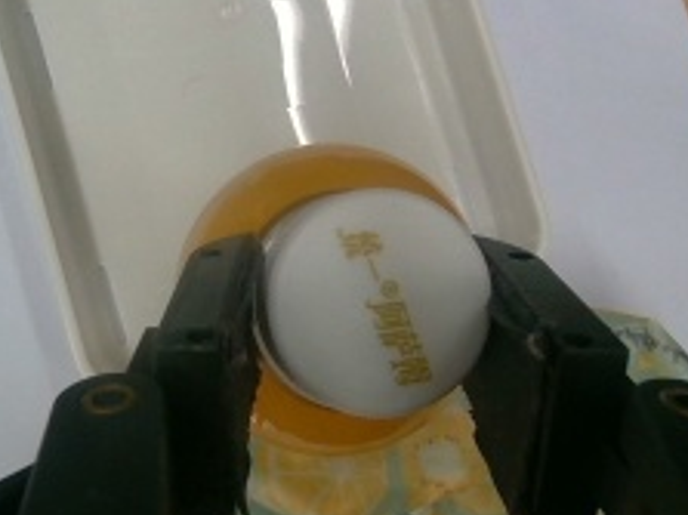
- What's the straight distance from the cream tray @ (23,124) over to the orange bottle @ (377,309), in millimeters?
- 217 mm
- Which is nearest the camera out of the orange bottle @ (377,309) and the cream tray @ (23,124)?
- the orange bottle
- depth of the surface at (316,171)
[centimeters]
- 12.6 cm
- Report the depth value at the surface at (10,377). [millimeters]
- 272 mm
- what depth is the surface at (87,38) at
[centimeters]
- 29.0 cm
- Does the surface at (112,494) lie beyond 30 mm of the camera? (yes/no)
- yes
